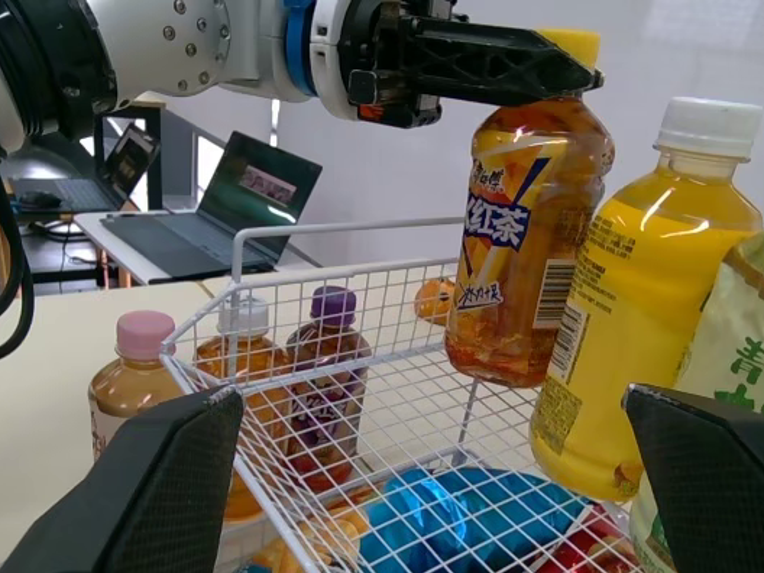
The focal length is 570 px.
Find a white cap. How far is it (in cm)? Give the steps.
Location: (705, 126)
Endpoints: (663, 121), (755, 133)
Apparent size = √((755 − 663)² + (133 − 121)²) = 93 px
Actual size ≈ 3.1 cm
Depth = focal length × actual size / apparent size = 570 × 3.1 / 93 = 19.0 cm
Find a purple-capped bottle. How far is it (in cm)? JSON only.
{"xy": [329, 398], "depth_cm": 38.8}
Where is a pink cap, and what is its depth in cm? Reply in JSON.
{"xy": [142, 332], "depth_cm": 30.7}
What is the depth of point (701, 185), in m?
0.201
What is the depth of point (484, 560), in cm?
29.2
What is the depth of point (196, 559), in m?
0.078
